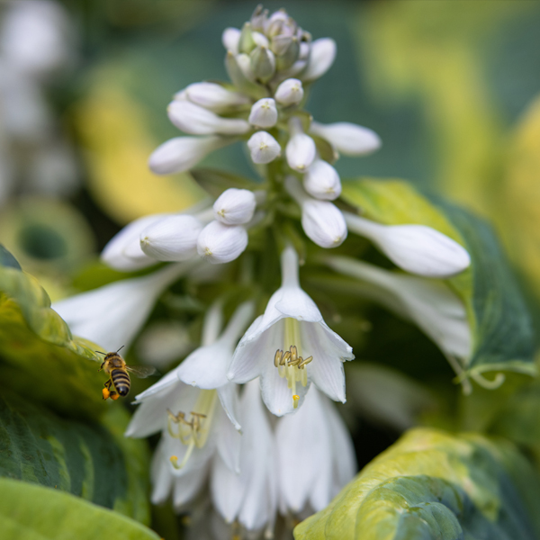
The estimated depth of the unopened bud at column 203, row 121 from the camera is 264 mm.
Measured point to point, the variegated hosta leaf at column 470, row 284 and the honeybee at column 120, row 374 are 105 mm apart.
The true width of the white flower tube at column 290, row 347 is 31 mm.
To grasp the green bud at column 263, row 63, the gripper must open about 7 mm.
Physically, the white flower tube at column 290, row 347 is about 45 mm in length.
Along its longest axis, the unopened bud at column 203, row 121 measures 25 mm.
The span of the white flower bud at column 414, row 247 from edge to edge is 14 mm.
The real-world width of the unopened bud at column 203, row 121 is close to 8 mm.
